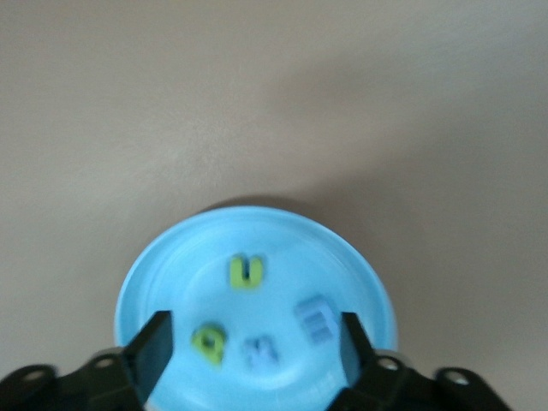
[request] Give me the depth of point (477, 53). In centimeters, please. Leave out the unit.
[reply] 21.4
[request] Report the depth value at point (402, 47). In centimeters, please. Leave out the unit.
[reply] 21.5
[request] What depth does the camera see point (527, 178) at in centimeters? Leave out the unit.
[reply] 23.1
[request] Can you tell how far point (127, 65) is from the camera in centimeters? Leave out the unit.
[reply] 22.4
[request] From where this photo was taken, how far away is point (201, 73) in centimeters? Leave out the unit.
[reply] 22.3
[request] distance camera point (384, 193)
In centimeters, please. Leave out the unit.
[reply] 23.8
